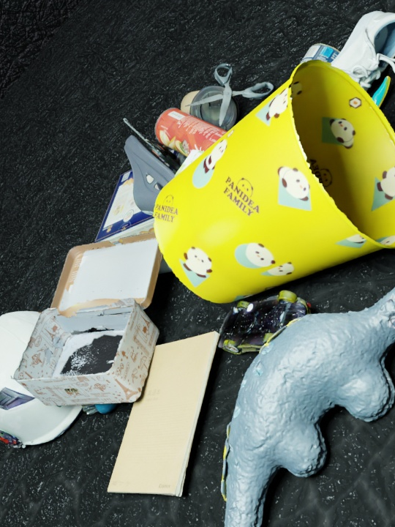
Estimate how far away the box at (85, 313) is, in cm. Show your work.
Opposite edges: (94, 243), (94, 406)
Real span across the line of sight ≈ 24.3 cm
Apparent span = 406 - 243 = 163 px
Focal length ≈ 670 px
Distance from the camera = focal length · real span / apparent span = 670 · 24.3 / 163 = 99.9 cm
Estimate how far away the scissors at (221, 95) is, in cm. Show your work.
Opposite edges: (181, 107), (273, 86)
Real span across the line of sight ≈ 16.4 cm
Apparent span = √((273 - 181)² + (107 - 86)²) = 94 px
Distance from the camera = focal length · real span / apparent span = 670 · 16.4 / 94 = 116.9 cm
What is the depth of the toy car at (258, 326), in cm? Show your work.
Opposite edges: (218, 348), (293, 292)
Real span across the line of sight ≈ 11.6 cm
Apparent span = √((293 - 218)² + (348 - 292)²) = 94 px
Distance from the camera = focal length · real span / apparent span = 670 · 11.6 / 94 = 82.7 cm
